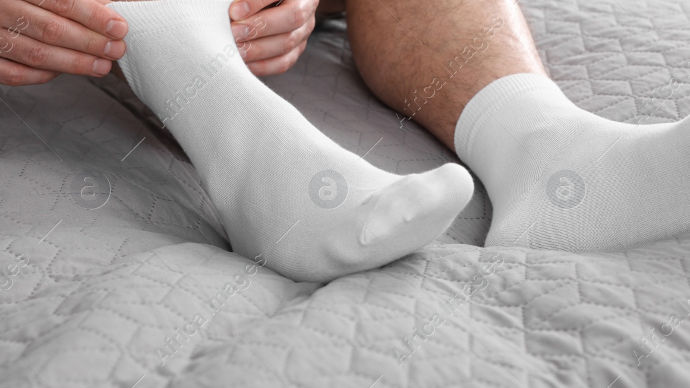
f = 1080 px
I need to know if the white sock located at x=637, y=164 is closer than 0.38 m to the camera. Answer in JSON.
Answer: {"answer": false}
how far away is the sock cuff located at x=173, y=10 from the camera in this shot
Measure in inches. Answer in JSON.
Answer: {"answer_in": 31.5}
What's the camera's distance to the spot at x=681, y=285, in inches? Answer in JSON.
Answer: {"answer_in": 26.2}
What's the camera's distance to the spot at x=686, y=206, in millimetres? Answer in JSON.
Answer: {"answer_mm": 738}
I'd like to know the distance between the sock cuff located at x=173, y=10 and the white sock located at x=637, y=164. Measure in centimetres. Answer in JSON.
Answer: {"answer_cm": 35.7}
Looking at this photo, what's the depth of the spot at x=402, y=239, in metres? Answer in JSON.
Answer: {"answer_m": 0.690}
